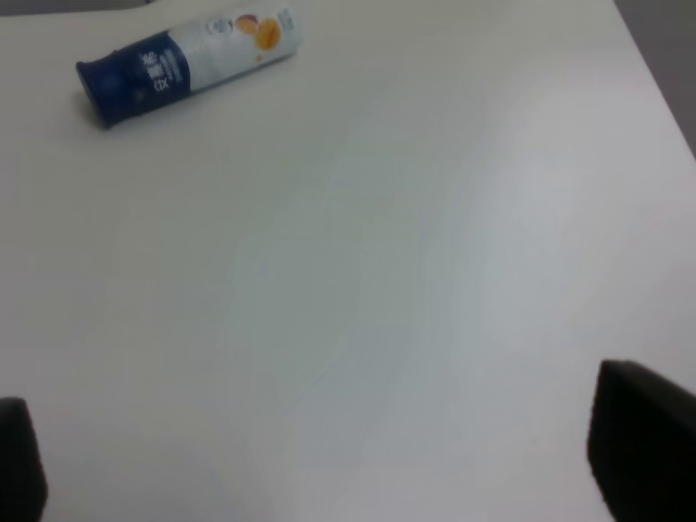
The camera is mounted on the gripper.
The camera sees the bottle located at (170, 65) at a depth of 0.497 metres.
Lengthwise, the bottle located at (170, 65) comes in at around 0.168 metres.
